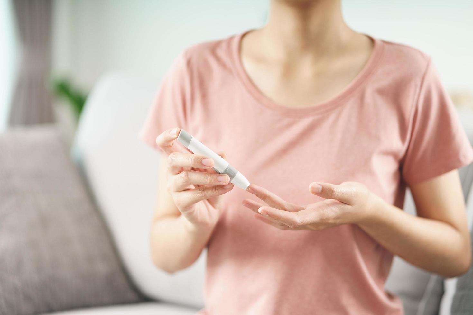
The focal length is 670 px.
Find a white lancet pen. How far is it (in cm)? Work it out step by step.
Location: (216, 158)
Endpoints: (179, 132), (248, 185)
Size in pixels = √((248 − 179)² + (185 − 132)²) = 87 px
Physical size ≈ 10.0 cm
Depth = focal length × physical size / size in pixels = 670 × 10.0 / 87 = 77.0 cm
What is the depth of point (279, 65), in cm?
92.9
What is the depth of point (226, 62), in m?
0.946
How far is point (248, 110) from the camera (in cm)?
90.7
